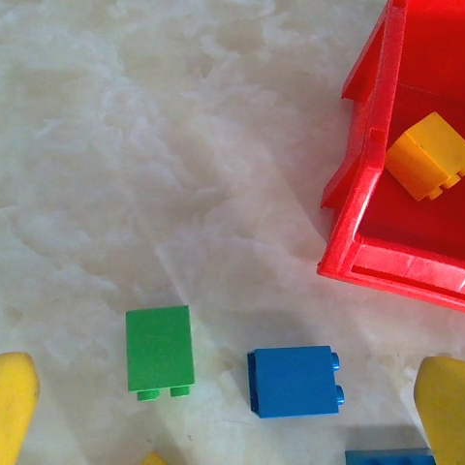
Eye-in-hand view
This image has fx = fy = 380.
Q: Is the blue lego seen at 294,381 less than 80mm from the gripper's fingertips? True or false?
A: False.
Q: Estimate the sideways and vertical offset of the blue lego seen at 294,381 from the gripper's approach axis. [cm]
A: The gripper should go 3.3cm right and 7.2cm down.
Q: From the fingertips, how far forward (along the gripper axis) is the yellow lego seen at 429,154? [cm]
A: Still 15.7cm.
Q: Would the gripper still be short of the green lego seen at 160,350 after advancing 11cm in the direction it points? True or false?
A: False.
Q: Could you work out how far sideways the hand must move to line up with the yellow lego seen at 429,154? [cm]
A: Something like 12.2cm right.
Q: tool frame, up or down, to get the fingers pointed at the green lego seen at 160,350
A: It's down.
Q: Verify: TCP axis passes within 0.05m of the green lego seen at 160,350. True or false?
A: False.
